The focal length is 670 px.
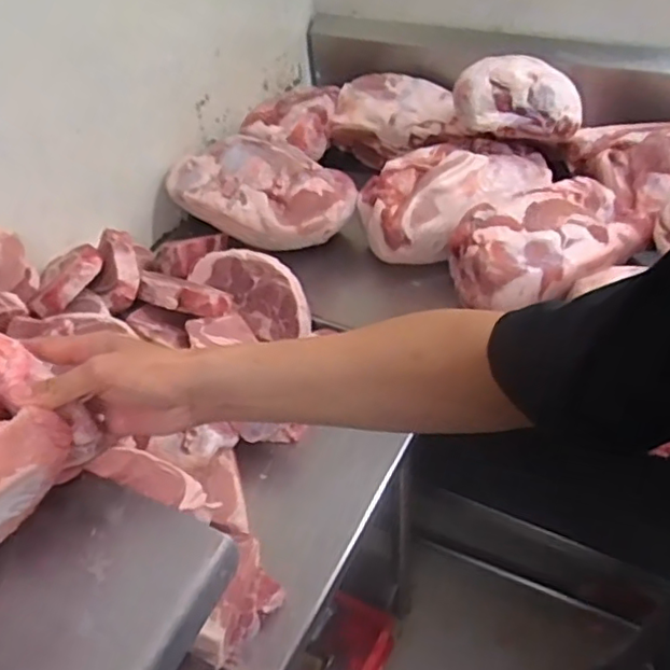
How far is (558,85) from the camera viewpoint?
1145 millimetres

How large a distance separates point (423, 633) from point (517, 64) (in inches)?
51.67

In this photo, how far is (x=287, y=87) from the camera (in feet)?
5.347

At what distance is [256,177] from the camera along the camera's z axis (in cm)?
120.5

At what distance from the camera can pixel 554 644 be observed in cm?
159.0

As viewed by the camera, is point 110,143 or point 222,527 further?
point 110,143

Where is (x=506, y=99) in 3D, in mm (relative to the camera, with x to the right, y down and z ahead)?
(299, -410, 1170)

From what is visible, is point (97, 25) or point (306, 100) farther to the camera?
point (306, 100)

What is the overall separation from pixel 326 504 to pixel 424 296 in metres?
0.430

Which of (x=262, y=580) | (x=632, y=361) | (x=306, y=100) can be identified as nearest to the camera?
(x=632, y=361)

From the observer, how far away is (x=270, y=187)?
3.889 feet

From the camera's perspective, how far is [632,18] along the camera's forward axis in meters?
1.361

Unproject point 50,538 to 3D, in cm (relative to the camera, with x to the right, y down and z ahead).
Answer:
(-21.2, 15.1, 50.0)

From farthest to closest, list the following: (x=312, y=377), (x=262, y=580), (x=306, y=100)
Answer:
(x=306, y=100) > (x=262, y=580) > (x=312, y=377)

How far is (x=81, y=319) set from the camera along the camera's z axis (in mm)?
916

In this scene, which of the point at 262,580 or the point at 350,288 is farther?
the point at 350,288

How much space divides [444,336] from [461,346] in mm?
16

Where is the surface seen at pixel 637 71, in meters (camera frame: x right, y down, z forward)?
(0.583, -0.508, 1.296)

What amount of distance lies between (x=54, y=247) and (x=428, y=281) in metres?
0.647

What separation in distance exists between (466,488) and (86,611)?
100.4 cm

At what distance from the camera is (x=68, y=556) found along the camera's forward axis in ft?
1.595

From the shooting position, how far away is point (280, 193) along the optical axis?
1.180 meters

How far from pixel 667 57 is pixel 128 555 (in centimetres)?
130.8
